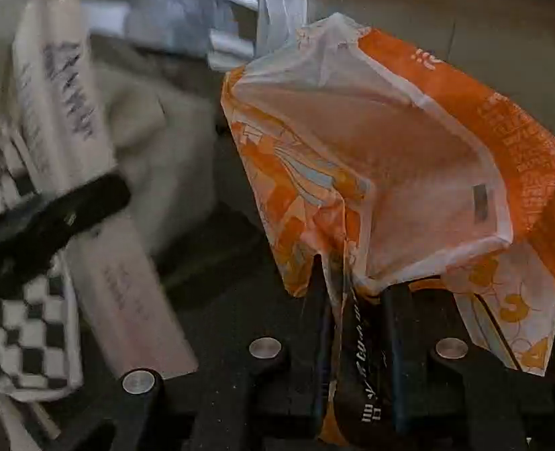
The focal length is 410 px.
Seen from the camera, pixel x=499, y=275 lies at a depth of 4.5in.
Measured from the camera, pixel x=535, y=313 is 4.4in away.
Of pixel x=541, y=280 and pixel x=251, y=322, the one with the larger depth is pixel x=251, y=322.
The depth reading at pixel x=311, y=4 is 31.7in.
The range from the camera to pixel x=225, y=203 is 40.8in.
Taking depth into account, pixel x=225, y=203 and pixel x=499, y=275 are 37.3in apart.
